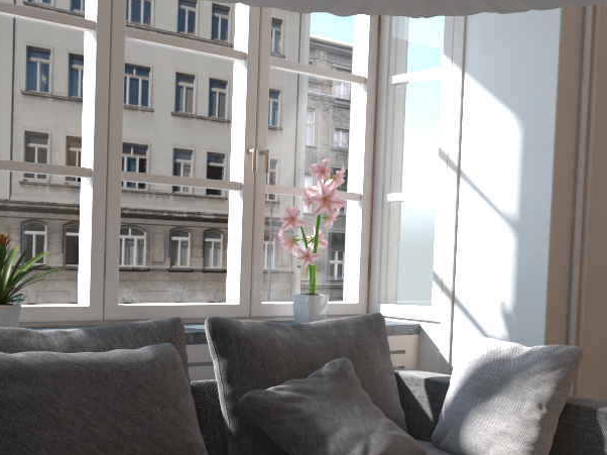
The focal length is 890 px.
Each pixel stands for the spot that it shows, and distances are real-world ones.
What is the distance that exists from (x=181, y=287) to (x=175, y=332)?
162ft

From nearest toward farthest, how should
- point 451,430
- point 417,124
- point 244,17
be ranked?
1. point 451,430
2. point 244,17
3. point 417,124

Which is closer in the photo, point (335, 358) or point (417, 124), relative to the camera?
point (335, 358)

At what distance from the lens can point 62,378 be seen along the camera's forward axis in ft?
7.61

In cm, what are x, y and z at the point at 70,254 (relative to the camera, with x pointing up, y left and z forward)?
(-157, 1355, 5112)

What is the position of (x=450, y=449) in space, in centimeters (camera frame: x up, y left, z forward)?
(-75, -50, 302)

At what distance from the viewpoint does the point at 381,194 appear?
4138 mm

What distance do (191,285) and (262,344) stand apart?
49.4 meters

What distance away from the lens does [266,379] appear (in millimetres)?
2885

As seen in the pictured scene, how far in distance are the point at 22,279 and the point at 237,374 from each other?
50.4m

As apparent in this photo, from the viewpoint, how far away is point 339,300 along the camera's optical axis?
2301 inches

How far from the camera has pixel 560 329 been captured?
11.6 feet

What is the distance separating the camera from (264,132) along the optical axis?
3759 millimetres

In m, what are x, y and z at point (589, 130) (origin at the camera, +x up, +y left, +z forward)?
(0.37, -1.11, 3.58)

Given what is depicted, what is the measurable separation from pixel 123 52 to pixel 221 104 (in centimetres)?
5005

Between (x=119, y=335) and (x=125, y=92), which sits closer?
(x=119, y=335)

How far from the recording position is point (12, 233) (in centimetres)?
5067

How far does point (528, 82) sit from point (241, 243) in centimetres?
130

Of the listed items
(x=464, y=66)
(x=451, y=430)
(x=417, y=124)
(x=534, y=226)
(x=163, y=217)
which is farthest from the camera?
(x=163, y=217)

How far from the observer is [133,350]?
8.39 ft

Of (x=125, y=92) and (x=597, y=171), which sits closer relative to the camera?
(x=597, y=171)

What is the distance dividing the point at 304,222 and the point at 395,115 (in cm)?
2837

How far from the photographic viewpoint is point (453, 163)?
151 inches
